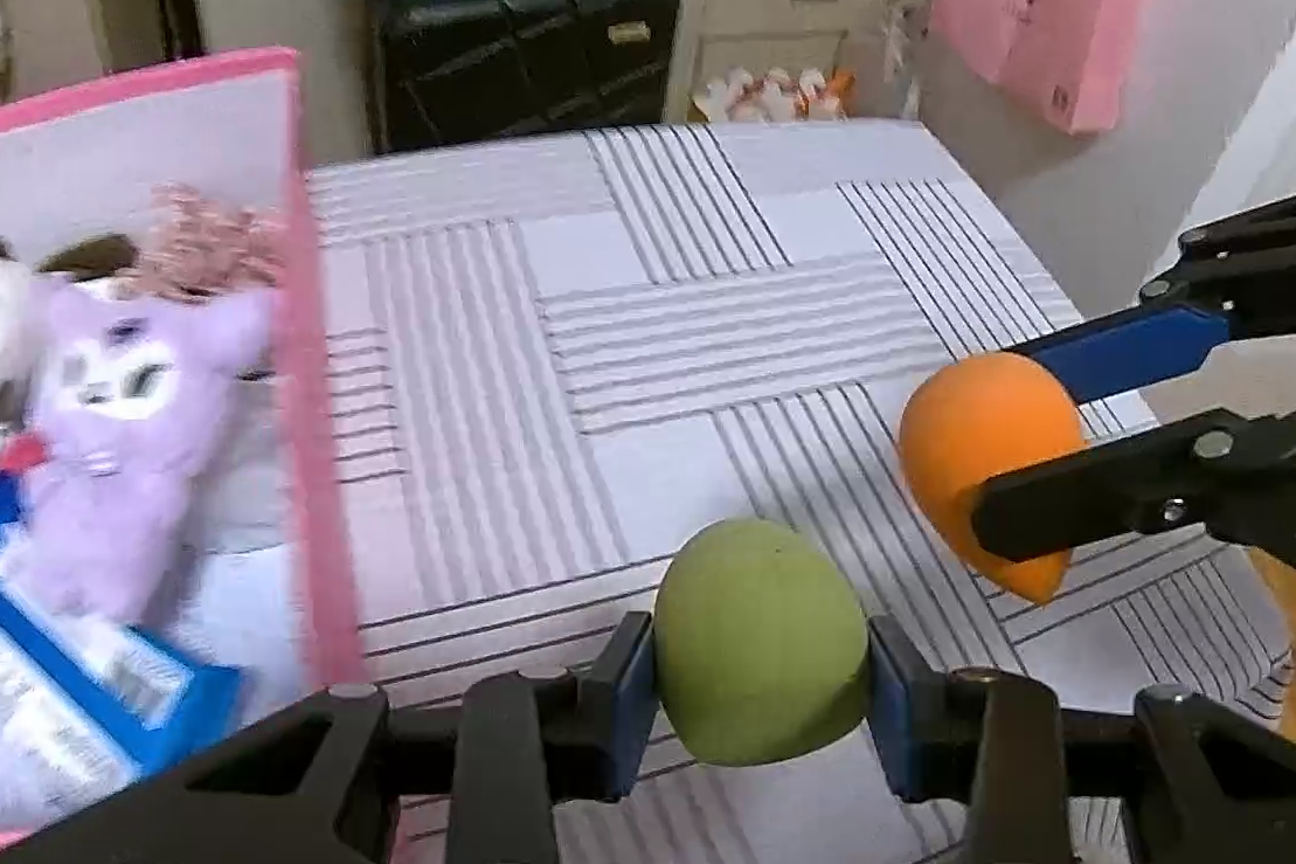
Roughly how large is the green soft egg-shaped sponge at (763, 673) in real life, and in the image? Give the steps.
Actual size ~ 4.2 cm
Edges: (750, 519), (772, 762)
Size in the image = sqrt((772 - 750)**2 + (762 - 519)**2) = 244 px
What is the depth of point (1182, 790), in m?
0.070
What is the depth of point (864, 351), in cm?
38.7
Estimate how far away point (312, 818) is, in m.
0.063
